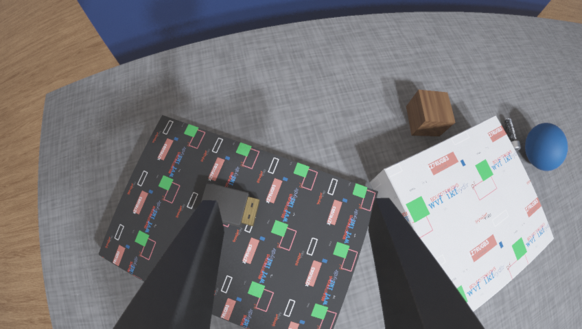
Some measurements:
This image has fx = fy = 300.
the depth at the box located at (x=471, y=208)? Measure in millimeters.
223 millimeters

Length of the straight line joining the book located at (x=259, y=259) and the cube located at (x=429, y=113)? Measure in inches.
7.9 inches

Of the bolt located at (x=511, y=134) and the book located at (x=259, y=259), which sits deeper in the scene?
the bolt

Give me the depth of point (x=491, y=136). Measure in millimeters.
246 millimeters

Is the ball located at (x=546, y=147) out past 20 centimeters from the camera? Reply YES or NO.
YES

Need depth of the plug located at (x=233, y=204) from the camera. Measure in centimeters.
23.1 centimeters

